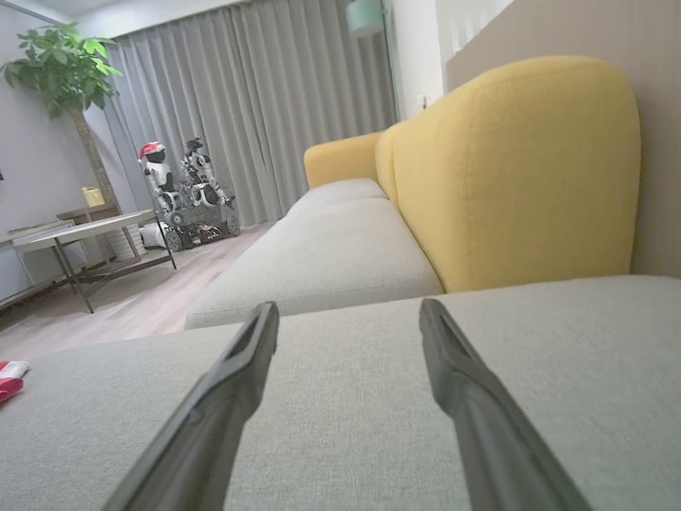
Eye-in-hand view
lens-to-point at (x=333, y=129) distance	371 centimetres
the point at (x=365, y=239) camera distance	91 centimetres
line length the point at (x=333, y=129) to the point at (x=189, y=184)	155 centimetres
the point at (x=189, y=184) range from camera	353 centimetres
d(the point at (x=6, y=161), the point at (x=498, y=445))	354 centimetres
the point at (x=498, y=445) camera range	6 centimetres
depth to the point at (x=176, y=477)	6 centimetres
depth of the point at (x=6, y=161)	252 centimetres
